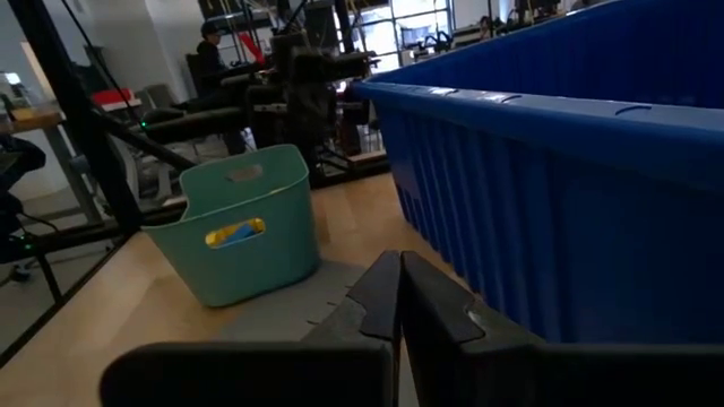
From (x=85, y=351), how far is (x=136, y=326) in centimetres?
5.2

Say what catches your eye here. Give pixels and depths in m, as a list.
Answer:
- tray (244, 231): 0.397 m
- bin (566, 170): 0.159 m

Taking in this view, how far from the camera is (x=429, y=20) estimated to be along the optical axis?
14.325 feet

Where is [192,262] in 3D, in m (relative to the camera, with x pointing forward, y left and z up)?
(0.382, 0.180, -0.061)

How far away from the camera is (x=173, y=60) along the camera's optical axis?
4386 mm

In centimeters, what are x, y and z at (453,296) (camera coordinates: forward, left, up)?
(7.5, -1.8, -1.9)

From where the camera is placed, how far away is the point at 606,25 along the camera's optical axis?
0.540 meters

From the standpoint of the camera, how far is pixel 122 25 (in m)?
4.142

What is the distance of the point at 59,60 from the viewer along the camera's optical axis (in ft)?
1.930

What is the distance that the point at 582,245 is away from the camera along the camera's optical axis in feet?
0.547

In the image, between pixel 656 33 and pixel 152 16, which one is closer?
pixel 656 33

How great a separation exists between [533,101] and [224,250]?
0.329m

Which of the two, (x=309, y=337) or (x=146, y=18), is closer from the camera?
(x=309, y=337)

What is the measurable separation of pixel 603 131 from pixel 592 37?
1.840 feet

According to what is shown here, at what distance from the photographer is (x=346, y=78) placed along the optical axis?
575 millimetres

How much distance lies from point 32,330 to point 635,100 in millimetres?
891

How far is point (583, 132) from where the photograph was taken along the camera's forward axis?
0.129m

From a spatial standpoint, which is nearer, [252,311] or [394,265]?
[394,265]
